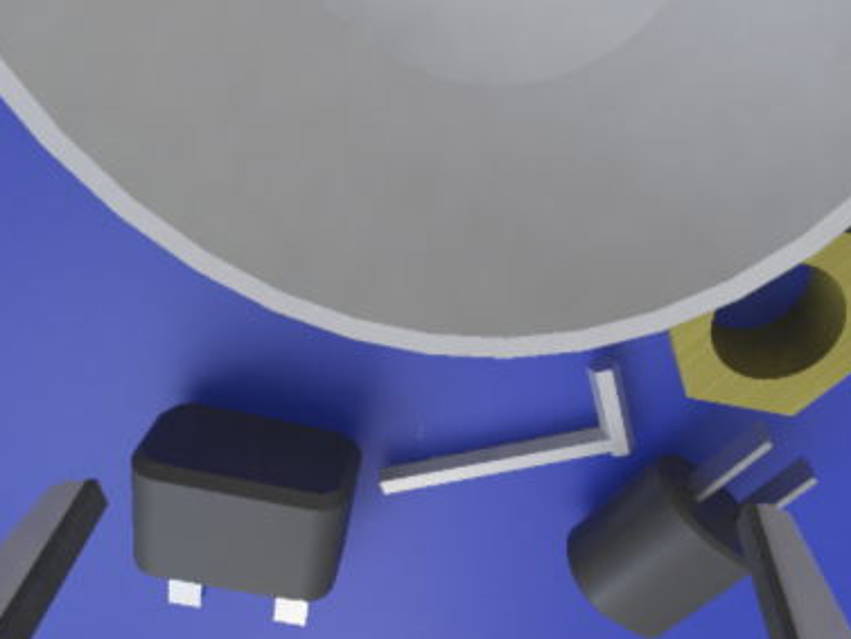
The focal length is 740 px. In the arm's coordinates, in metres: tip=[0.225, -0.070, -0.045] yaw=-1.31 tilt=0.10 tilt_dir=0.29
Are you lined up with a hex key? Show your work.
Hex key: at (533, 448)
Spot straight below the gripper: (448, 357)
Error right in the picture ≈ 0.017 m
Error up in the picture ≈ -0.017 m
Picture right, in the arm's axes = (cos(yaw), sin(yaw)) = (cos(-1.31), sin(-1.31)) = (0.258, -0.966)
Picture up, in the arm's axes = (-sin(yaw), cos(yaw)) = (0.966, 0.258)
Move = error right · picture right + error up · picture up = 0.017 · (0.258, -0.966) + (-0.017) · (0.966, 0.258) = (-0.012, -0.021) m
Target = tip + move = (0.225, -0.070) + (-0.012, -0.021) = (0.213, -0.091) m
Distance to move = √((-0.012)² + (-0.021)²) = 0.024 m
Lined up (within 0.02 m)? 0.024 ≥ 0.02, so no
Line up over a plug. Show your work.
Plug: at (242, 506)
Spot straight below the gripper: (448, 357)
Error right in the picture ≈ -0.034 m
Error up in the picture ≈ -0.019 m
Picture right, in the arm's axes = (cos(yaw), sin(yaw)) = (cos(-1.31), sin(-1.31)) = (0.258, -0.966)
Picture up, in the arm's axes = (-sin(yaw), cos(yaw)) = (0.966, 0.258)
Move = error right · picture right + error up · picture up = -0.034 · (0.258, -0.966) + (-0.019) · (0.966, 0.258) = (-0.027, 0.028) m
Target = tip + move = (0.225, -0.070) + (-0.027, 0.028) = (0.198, -0.042) m
Distance to move = √((-0.027)² + 0.028²) = 0.039 m
Lined up before the move (within 0.02 m)? 0.039 ≥ 0.02, so no
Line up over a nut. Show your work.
Nut: at (797, 337)
Spot straight below the gripper: (448, 357)
Error right in the picture ≈ 0.060 m
Error up in the picture ≈ 0.013 m
Picture right, in the arm's axes = (cos(yaw), sin(yaw)) = (cos(-1.31), sin(-1.31)) = (0.258, -0.966)
Picture up, in the arm's axes = (-sin(yaw), cos(yaw)) = (0.966, 0.258)
Move = error right · picture right + error up · picture up = 0.060 · (0.258, -0.966) + 0.013 · (0.966, 0.258) = (0.028, -0.055) m
Target = tip + move = (0.225, -0.070) + (0.028, -0.055) = (0.253, -0.125) m
Distance to move = √(0.028² + (-0.055)²) = 0.062 m
Lined up before the move (within 0.02 m)? 0.062 ≥ 0.02, so no
